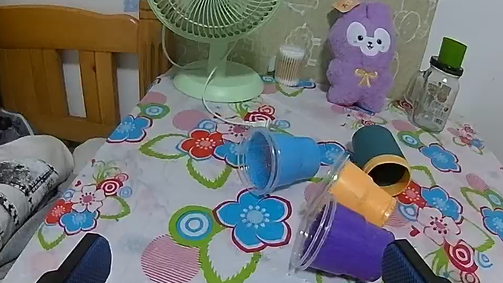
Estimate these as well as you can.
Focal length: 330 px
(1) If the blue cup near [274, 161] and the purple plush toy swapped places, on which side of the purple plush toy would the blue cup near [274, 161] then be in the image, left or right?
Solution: Right.
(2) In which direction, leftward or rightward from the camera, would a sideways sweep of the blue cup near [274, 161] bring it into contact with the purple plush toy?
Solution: Rightward.
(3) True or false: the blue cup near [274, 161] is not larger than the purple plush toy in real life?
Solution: True.
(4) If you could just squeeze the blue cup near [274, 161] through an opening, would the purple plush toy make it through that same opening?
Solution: No.
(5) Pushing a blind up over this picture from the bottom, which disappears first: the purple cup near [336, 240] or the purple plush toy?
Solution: The purple cup.
